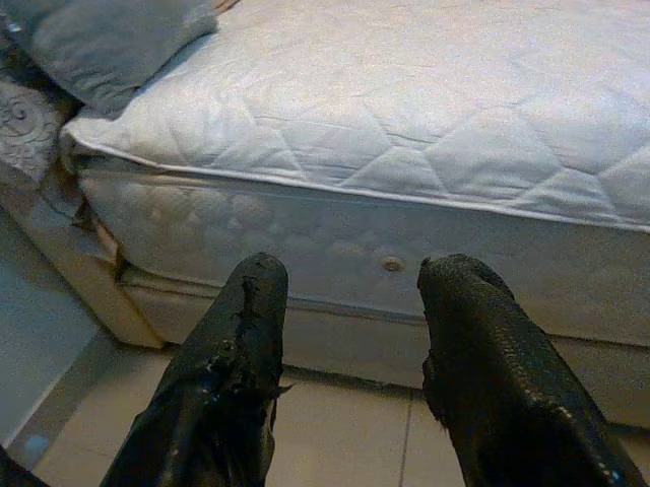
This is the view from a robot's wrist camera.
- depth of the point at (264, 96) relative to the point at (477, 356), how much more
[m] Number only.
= 0.528
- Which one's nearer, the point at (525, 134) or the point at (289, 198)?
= point at (525, 134)
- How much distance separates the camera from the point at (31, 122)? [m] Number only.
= 0.613
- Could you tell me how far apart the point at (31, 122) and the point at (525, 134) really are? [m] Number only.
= 0.684
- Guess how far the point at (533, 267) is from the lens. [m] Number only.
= 0.537
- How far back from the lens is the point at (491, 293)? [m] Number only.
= 0.076
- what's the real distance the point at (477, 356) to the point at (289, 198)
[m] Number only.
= 0.513
